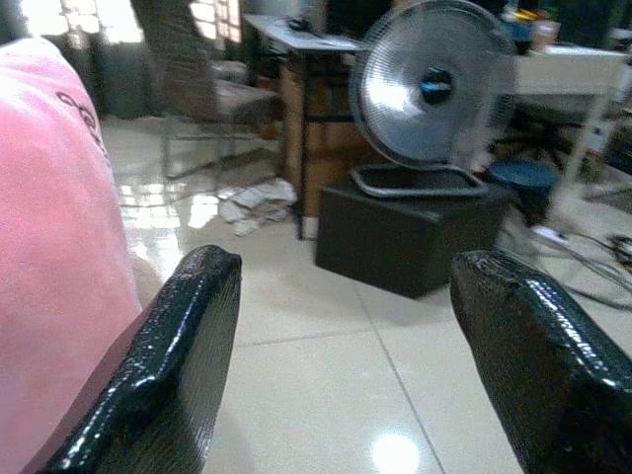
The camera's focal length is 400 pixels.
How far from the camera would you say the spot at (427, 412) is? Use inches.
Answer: 36.2 inches.
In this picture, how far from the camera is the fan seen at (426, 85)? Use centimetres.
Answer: 104.2 centimetres.
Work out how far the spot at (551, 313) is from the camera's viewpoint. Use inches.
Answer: 2.6 inches.
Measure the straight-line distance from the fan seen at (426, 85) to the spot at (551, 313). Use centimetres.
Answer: 108.5 centimetres.
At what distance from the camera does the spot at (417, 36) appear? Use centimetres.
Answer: 106.4 centimetres.
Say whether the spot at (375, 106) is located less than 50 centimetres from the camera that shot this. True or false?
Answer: False.
